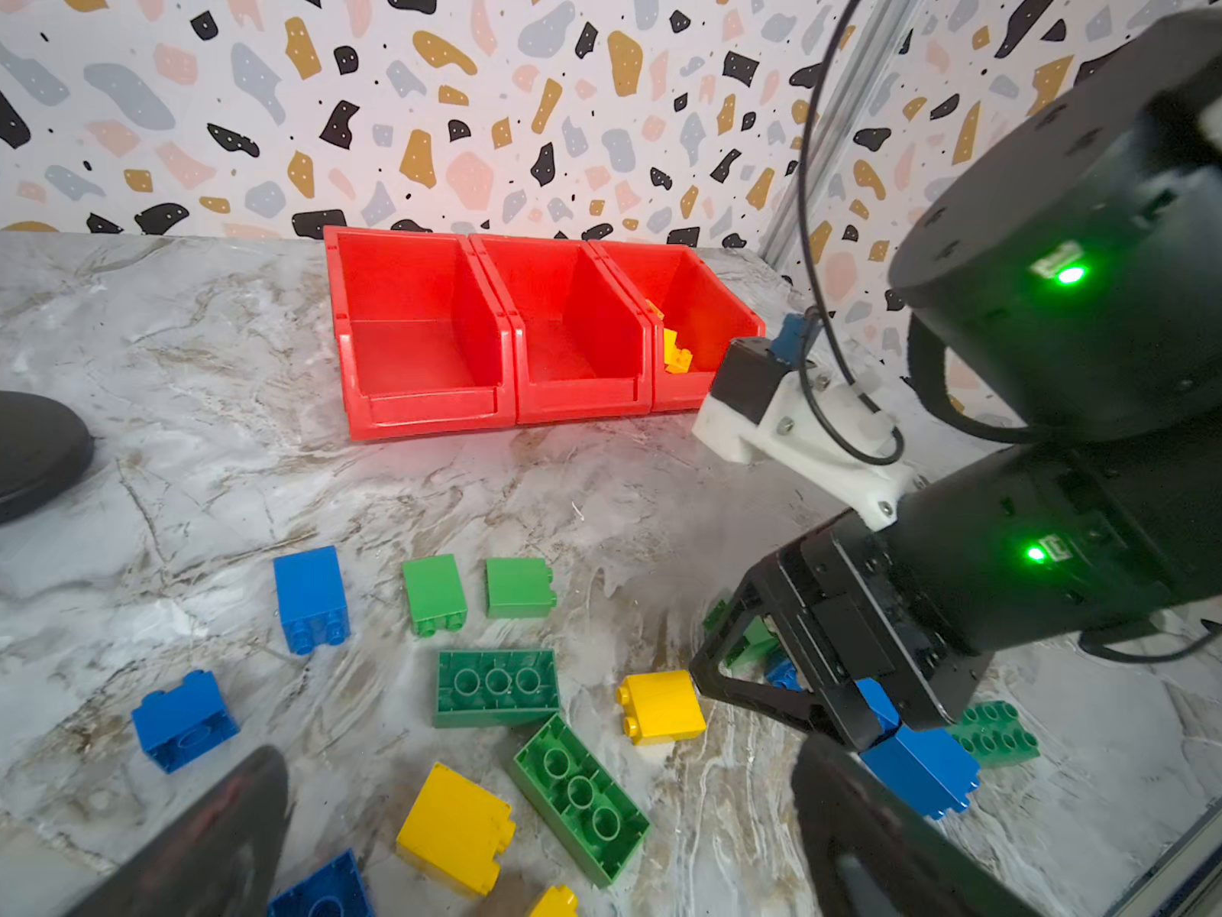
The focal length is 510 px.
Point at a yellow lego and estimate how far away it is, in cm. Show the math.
Position in the image: (458, 829)
Edge pixels: (412, 807), (500, 853)
Apparent span = sqrt((500 - 412)**2 + (853 - 807)**2) = 99 px
Actual span ~ 4.1 cm
Depth = focal length * actual span / apparent span = 510 * 4.1 / 99 = 21.1 cm
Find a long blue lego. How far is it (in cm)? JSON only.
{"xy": [331, 886], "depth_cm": 20.5}
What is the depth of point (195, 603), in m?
0.28
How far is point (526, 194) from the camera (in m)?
0.63
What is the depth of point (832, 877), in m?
0.08
